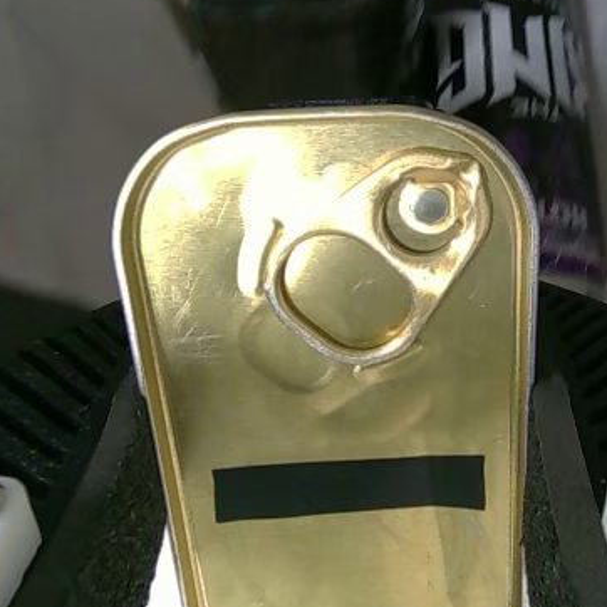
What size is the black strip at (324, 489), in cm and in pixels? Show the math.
Actual span ≈ 3.7 cm
Edge pixels: (216, 495), (483, 481)
Apparent span = √((483 − 216)² + (495 − 481)²) = 267 px
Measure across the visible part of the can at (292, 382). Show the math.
Actual span ≈ 5.2 cm
Edge pixels: (141, 382), (530, 382)
Apparent span = 530 − 141 = 389 px
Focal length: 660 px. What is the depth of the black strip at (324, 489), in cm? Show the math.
Depth = focal length × actual span / apparent span = 660 × 3.7 / 267 = 9.1 cm
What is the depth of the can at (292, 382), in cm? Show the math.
Depth = focal length × actual span / apparent span = 660 × 5.2 / 389 = 8.8 cm
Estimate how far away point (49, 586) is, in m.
0.063
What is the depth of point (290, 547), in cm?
9.3
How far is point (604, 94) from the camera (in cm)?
25.8
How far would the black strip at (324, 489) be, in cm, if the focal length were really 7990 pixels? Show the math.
Depth = focal length × actual span / apparent span = 7990 × 3.7 / 267 = 110.7 cm
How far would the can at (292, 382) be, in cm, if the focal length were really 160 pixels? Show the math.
Depth = focal length × actual span / apparent span = 160 × 5.2 / 389 = 2.1 cm
